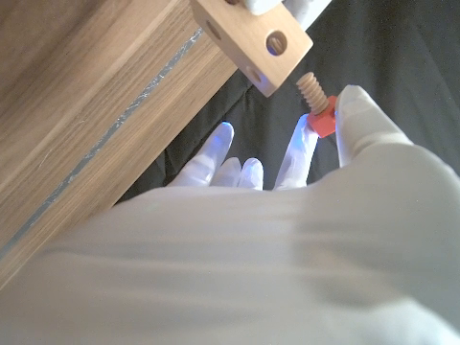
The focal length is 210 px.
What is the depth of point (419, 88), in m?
0.636
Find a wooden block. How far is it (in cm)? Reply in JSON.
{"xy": [264, 41], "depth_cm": 11.0}
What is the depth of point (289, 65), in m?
0.114
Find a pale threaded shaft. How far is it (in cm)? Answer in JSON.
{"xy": [309, 85], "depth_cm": 11.9}
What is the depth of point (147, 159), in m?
0.498
